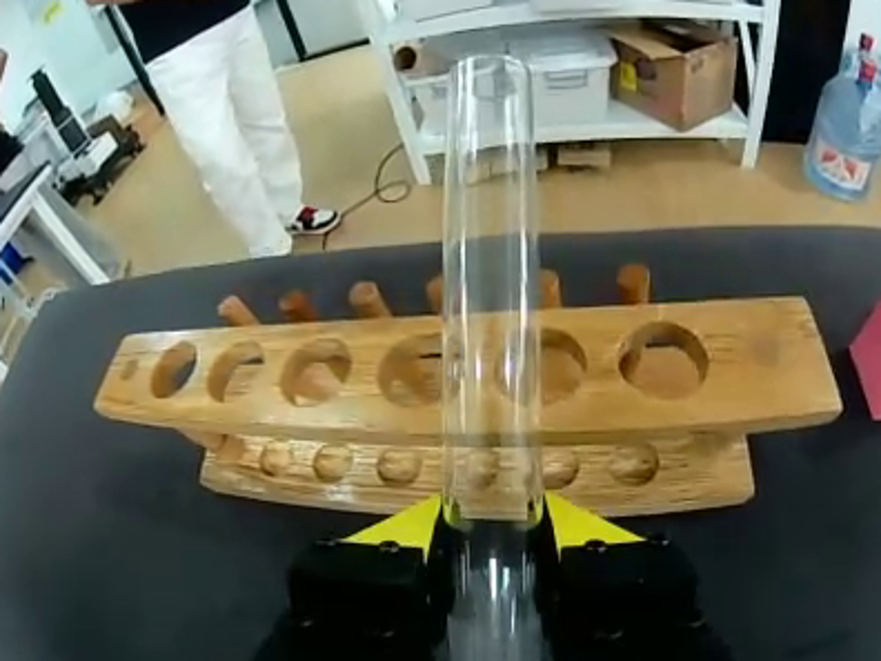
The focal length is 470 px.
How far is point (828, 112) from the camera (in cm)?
112.2
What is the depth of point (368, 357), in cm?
12.0
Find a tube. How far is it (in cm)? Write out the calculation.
Pixel: (488, 201)
Edges: (443, 441), (539, 441)
Span in the image = 539 − 443 = 96 px
True span ≈ 2.0 cm
Distance from the camera = focal length × true span ÷ span in the image = 470 × 2.0 ÷ 96 = 9.8 cm
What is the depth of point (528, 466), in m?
0.093
